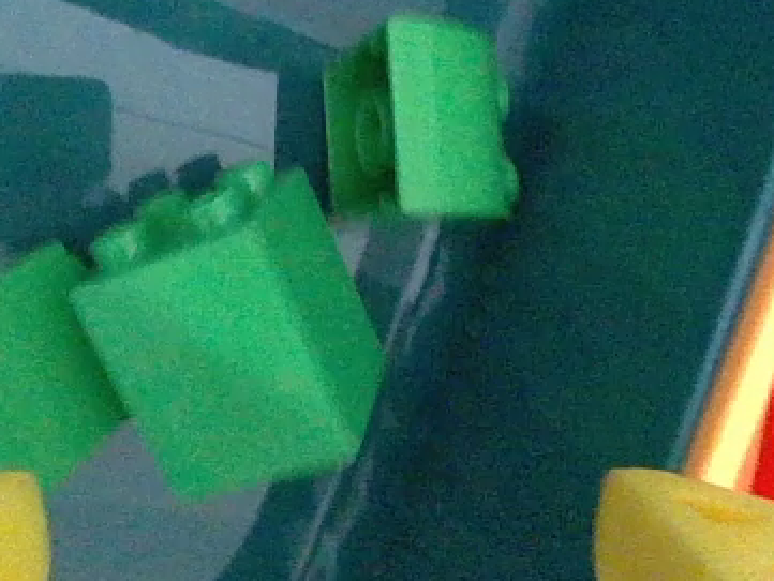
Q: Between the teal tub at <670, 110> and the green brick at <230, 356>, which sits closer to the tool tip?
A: The green brick.
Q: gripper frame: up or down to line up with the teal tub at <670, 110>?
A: Up.
